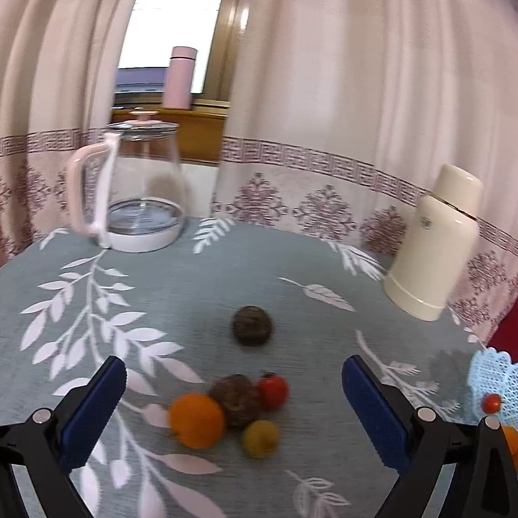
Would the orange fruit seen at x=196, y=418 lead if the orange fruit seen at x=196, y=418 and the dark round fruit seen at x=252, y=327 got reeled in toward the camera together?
yes
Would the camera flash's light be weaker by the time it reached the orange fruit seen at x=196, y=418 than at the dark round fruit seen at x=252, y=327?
no
